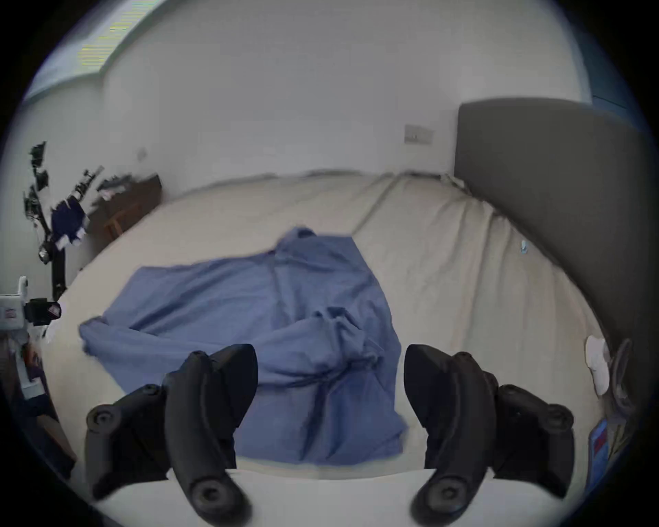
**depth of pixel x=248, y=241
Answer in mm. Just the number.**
472

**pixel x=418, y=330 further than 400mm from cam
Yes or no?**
no

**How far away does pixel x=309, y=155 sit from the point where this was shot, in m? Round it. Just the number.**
1.07

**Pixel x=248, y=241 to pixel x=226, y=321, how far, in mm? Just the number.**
251

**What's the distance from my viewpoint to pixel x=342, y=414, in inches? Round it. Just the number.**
7

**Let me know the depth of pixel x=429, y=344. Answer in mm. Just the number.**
226

